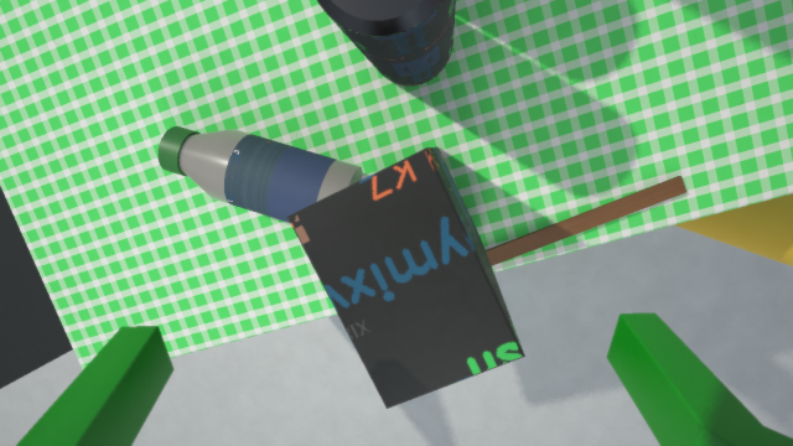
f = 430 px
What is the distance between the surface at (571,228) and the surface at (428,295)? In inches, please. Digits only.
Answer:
7.2
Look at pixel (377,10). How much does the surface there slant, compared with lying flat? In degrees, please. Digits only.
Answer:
0
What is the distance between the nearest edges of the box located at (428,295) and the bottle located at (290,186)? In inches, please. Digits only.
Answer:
0.3
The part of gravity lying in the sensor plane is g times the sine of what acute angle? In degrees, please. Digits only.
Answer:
12
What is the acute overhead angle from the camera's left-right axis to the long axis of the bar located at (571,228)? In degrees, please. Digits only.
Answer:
24
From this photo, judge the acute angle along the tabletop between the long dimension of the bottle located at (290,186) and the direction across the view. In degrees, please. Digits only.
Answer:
16
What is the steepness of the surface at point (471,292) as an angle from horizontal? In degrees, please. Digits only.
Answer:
0
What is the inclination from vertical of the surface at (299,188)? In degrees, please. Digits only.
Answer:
82
